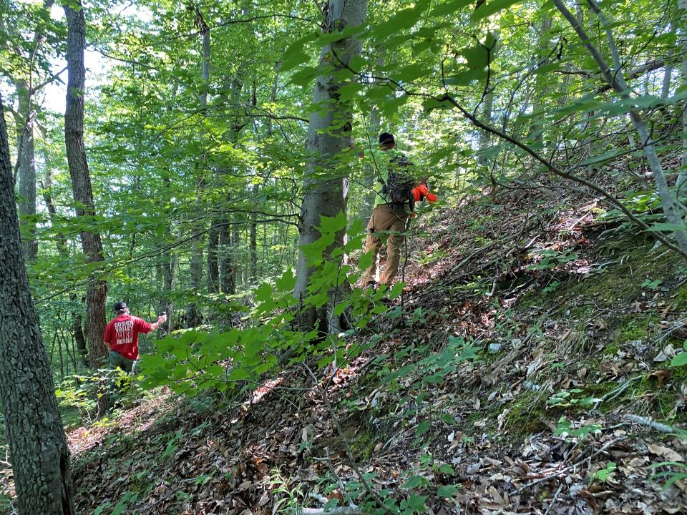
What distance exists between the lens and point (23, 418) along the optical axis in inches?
140

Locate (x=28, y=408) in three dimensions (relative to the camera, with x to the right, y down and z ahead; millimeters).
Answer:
(-3173, 1516, 3553)

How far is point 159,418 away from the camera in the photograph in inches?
222

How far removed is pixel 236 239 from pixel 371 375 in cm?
1316

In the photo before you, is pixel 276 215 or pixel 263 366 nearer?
pixel 263 366

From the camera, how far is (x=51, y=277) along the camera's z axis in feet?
11.9

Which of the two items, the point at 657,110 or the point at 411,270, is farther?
the point at 411,270

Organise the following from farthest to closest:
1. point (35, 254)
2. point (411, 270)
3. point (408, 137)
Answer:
1. point (35, 254)
2. point (408, 137)
3. point (411, 270)

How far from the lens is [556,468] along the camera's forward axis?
6.55ft

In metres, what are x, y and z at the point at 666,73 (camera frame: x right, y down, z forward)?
(2.93, -1.67, 3.20)

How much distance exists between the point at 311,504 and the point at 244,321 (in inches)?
115

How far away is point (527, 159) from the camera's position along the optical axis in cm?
540

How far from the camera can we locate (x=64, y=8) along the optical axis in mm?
7598

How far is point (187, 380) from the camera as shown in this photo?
7.02 feet

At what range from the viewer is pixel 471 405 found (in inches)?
109

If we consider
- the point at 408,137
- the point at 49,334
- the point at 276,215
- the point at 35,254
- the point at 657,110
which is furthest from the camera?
the point at 49,334

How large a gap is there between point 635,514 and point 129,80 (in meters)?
12.0

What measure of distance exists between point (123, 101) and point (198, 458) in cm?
435

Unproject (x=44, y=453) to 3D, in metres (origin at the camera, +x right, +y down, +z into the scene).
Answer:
(-3.07, 2.01, 3.62)

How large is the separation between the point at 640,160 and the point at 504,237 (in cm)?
176

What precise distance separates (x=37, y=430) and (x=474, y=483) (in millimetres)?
4195

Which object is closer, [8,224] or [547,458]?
[547,458]

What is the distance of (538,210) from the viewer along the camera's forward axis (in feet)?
14.4
